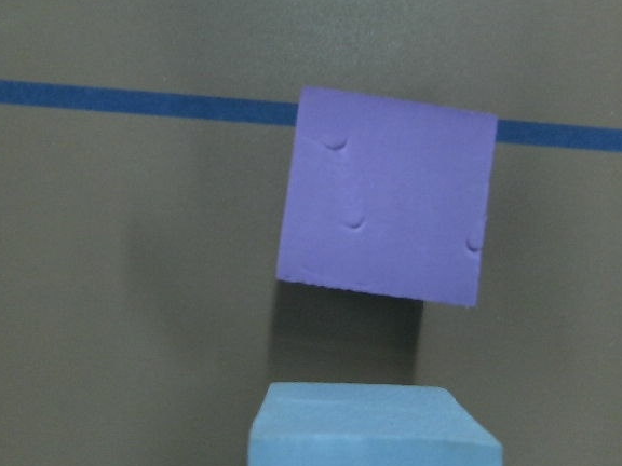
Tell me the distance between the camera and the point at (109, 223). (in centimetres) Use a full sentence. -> The point at (109, 223) lies at roughly 20.7 cm from the camera.
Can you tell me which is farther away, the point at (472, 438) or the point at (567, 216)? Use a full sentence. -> Measured from the camera, the farther of the point at (472, 438) and the point at (567, 216) is the point at (567, 216).
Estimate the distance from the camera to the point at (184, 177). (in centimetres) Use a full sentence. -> The distance between the lens and the point at (184, 177) is 20.8 cm.
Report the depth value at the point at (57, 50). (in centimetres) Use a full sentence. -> Relative to the camera, the point at (57, 50) sits at a depth of 20.8 cm.
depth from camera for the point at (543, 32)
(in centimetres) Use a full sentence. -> The depth of the point at (543, 32) is 21.2 cm.
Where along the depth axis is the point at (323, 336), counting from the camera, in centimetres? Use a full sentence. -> The point at (323, 336) appears at a camera distance of 20.8 cm.
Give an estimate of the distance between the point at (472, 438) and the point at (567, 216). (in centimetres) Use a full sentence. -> From the point at (472, 438) to the point at (567, 216) it is 12.9 cm.
